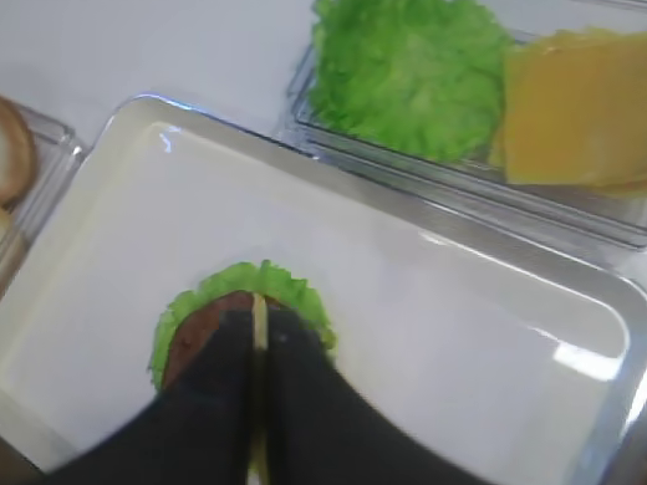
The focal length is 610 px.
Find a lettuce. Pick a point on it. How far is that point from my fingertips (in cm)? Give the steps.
Where the fingertips would meet: pixel (260, 355), depth ≈ 12.2 cm
Lettuce: pixel (409, 57), depth ≈ 36.9 cm
Forward = object depth − fingertip depth = 36.9 − 12.2 = 24.7 cm
Right of the fingertips ≈ 9.0 cm
Down from the fingertips ≈ -13.0 cm
Total distance = √(forward² + right² + down²) = √(24.7² + 9.0² + (-13.0)²) = 29.3 cm
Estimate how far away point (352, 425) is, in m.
0.075
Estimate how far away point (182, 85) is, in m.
0.470
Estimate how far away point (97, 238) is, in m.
0.446
